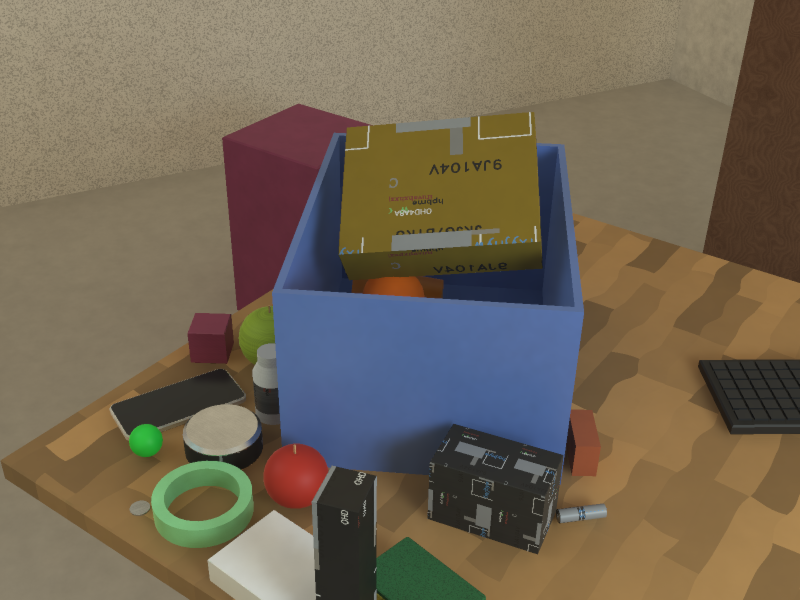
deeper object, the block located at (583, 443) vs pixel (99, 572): pixel (99, 572)
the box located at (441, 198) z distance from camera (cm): 109
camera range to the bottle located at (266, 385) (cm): 110
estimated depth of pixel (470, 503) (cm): 97
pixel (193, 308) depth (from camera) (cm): 294
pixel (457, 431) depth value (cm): 100
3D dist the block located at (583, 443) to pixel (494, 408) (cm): 11
